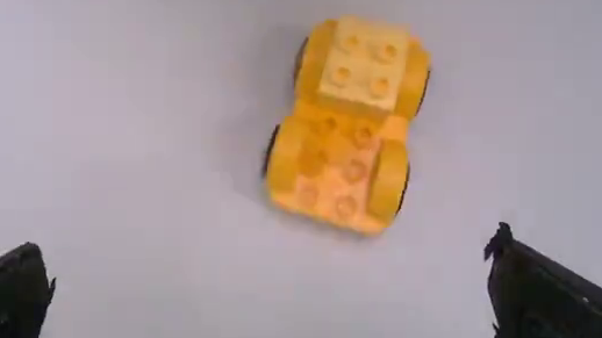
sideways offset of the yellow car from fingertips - right: 3.8 centimetres
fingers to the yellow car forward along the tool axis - 10.0 centimetres
